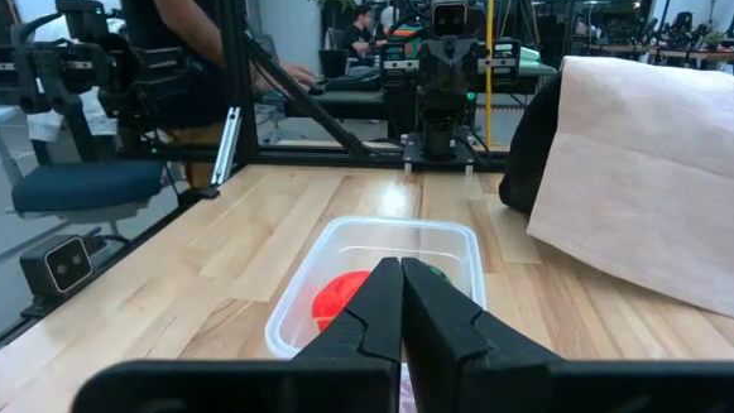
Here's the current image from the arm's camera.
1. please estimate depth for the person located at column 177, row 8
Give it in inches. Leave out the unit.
32.8
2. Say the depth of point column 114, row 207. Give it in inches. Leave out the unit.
64.7
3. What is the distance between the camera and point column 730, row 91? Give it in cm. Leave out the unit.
35.8
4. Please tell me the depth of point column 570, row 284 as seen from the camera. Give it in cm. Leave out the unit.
41.3
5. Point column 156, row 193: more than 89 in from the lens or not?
No.
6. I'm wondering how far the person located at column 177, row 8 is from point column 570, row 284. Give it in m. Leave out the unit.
0.874
